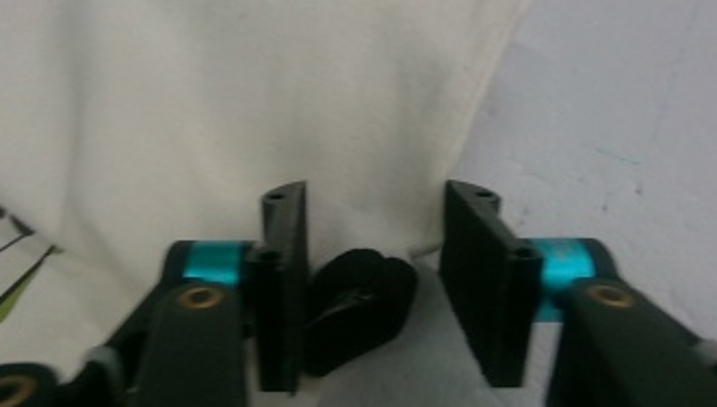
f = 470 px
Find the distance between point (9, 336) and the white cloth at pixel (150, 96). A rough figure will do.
69 mm
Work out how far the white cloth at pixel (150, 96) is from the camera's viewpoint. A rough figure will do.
121 mm
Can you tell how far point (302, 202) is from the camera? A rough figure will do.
97 mm
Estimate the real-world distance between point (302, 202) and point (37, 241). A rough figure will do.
65 mm
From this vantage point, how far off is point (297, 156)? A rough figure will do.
112 mm
